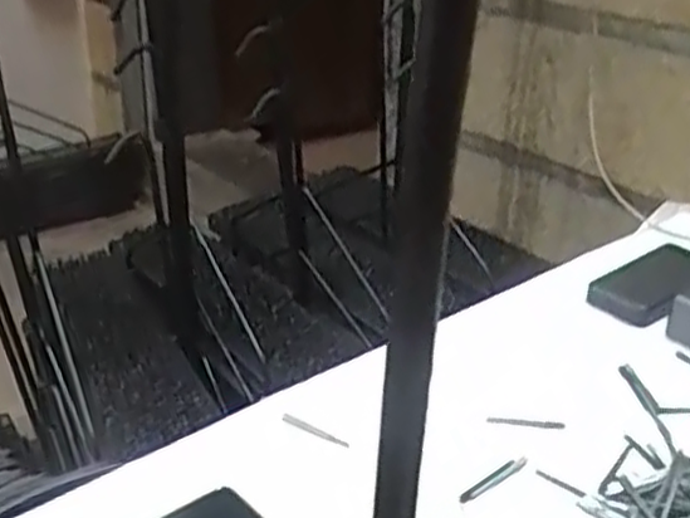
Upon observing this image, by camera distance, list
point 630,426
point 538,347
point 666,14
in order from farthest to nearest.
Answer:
1. point 666,14
2. point 538,347
3. point 630,426

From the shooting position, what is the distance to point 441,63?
4.623 ft

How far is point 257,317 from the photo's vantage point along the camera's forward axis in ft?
4.069

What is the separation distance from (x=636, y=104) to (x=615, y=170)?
0.099 metres

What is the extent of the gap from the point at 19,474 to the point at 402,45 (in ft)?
3.212

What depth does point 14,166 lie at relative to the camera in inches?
102.79

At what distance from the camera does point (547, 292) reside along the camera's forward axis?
98.1 cm

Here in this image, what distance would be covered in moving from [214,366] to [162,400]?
198 millimetres

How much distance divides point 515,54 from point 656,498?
91.6 centimetres

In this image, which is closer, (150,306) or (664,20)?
(664,20)

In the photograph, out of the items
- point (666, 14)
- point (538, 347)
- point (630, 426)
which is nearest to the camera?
point (630, 426)

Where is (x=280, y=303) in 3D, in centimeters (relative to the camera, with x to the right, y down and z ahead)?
(-9.3, 6.5, 126.7)

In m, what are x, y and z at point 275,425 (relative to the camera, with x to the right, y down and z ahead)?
(-0.058, 0.139, 0.727)

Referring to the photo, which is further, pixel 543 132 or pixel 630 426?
pixel 543 132

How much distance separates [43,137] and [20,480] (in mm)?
1879

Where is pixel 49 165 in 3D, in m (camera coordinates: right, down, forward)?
(-0.865, -0.274, 2.540)

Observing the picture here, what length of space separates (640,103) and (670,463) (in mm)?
696

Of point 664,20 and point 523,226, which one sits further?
point 523,226

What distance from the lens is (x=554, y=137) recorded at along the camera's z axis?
1.395 meters

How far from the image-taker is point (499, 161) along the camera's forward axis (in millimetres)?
1436

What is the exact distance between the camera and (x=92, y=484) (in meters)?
0.659

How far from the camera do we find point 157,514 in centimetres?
64.5

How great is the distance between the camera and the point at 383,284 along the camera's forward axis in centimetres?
140.1
